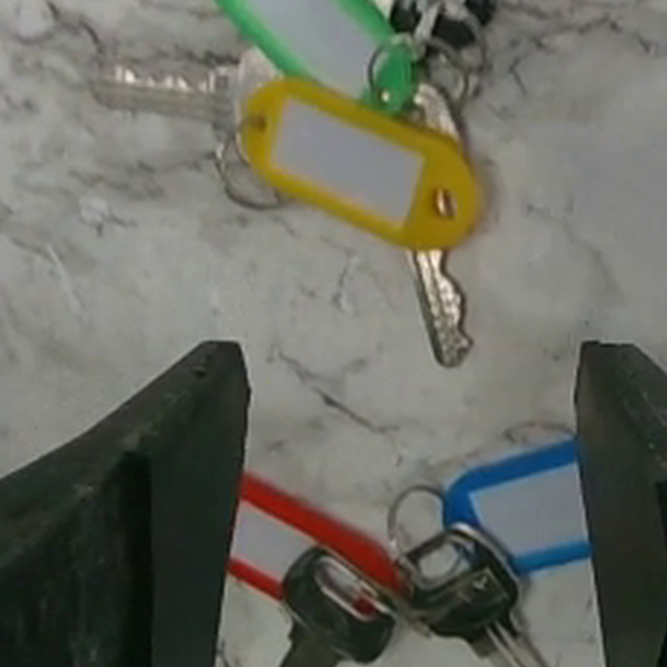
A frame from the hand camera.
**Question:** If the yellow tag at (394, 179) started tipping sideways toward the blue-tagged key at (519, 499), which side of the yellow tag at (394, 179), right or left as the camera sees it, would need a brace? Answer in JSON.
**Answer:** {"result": "right"}

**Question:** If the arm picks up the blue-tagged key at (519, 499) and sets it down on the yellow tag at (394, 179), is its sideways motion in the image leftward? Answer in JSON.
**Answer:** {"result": "yes"}

